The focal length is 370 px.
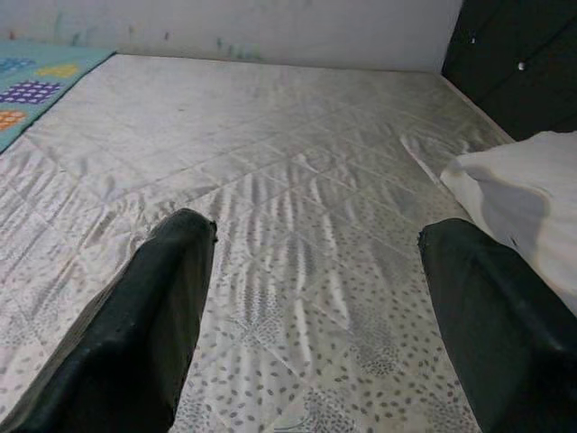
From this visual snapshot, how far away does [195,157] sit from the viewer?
82.3cm

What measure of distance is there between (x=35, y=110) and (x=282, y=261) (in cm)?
79.5

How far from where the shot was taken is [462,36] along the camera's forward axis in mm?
1253

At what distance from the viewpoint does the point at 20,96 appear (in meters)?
0.982

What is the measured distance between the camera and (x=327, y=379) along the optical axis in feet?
1.486

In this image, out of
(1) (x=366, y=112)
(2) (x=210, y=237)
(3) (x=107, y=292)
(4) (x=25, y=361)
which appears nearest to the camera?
(3) (x=107, y=292)

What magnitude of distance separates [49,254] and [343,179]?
559 millimetres

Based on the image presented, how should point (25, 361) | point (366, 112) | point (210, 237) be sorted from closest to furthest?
1. point (210, 237)
2. point (25, 361)
3. point (366, 112)

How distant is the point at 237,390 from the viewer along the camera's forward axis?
1.423ft

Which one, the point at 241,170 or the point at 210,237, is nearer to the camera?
the point at 210,237

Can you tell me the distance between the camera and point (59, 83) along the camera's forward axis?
3.490 ft

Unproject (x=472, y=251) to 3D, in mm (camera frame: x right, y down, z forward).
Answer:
(40, 8, 79)

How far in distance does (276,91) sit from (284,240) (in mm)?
679

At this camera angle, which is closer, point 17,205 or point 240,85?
point 17,205

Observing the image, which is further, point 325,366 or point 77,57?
point 77,57

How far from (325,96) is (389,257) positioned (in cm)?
70.1

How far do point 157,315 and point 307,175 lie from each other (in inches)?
29.41

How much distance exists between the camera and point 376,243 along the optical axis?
653 millimetres

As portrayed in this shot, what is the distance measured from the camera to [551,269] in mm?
529

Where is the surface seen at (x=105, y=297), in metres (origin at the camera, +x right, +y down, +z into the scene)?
(-0.032, 0.014, 0.063)

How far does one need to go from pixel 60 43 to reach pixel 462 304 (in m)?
1.628

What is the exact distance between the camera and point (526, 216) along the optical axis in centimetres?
59.5

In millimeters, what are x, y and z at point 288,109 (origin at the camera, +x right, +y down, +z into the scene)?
(-4, -299, 1057)
